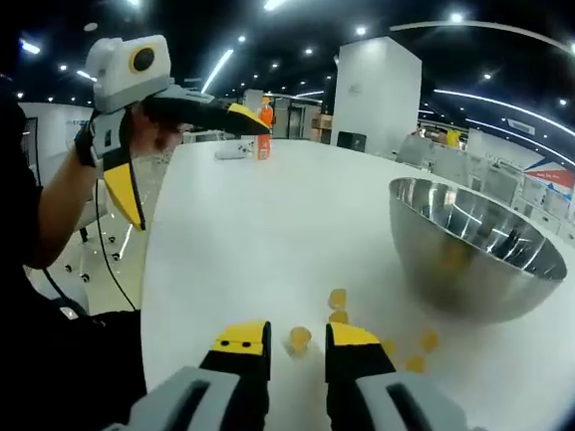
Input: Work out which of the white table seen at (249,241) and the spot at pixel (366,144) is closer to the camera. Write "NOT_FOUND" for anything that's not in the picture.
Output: The white table seen at (249,241), it seems.
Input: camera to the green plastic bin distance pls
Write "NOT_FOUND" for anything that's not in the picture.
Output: NOT_FOUND
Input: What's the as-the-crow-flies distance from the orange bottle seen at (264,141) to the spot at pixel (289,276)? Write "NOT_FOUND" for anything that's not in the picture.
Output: They're about 62.6 centimetres apart.
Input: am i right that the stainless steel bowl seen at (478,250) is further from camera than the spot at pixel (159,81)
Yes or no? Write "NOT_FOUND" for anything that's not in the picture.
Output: No.
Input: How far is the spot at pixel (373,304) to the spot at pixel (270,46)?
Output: Roughly 466.7 centimetres in a straight line.
